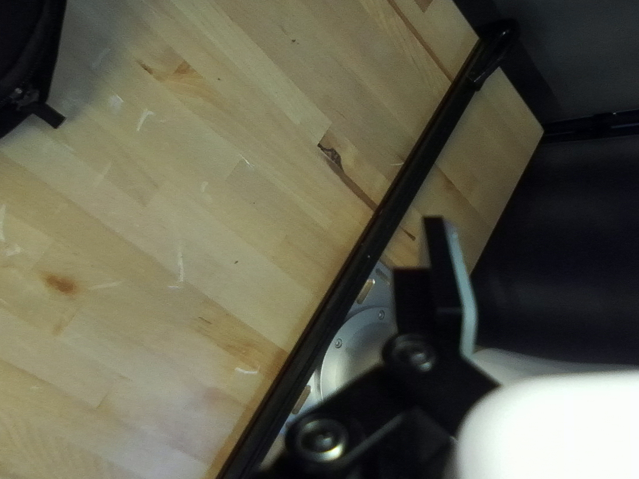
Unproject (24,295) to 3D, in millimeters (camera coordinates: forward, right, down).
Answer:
(440, -200, 39)

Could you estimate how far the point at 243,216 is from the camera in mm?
528

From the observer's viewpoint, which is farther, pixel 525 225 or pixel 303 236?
pixel 525 225

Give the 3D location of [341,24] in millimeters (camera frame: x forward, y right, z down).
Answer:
(573, 22, -202)

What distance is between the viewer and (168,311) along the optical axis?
49.6 centimetres

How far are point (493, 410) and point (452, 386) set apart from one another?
20 mm

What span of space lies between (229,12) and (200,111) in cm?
8.8

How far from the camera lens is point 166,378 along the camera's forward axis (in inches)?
19.62

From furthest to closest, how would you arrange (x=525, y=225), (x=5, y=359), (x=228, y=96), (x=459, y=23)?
(x=525, y=225) → (x=459, y=23) → (x=228, y=96) → (x=5, y=359)

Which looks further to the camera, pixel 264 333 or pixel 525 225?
pixel 525 225

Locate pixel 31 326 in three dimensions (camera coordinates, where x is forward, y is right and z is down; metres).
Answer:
(0.443, -0.197, 0.060)

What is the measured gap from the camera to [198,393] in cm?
51.3

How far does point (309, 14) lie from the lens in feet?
1.816

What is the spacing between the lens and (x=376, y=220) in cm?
60.0

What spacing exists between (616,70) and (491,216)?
295 millimetres

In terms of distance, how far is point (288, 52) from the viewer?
0.544 meters

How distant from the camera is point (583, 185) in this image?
0.870m

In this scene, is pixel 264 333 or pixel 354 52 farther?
pixel 354 52

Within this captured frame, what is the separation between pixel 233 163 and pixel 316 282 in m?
0.135

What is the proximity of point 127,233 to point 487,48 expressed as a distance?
0.427 m

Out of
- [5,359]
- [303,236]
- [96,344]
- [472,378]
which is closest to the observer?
[472,378]

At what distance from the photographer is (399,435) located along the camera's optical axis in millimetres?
99

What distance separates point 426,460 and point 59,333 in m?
0.401
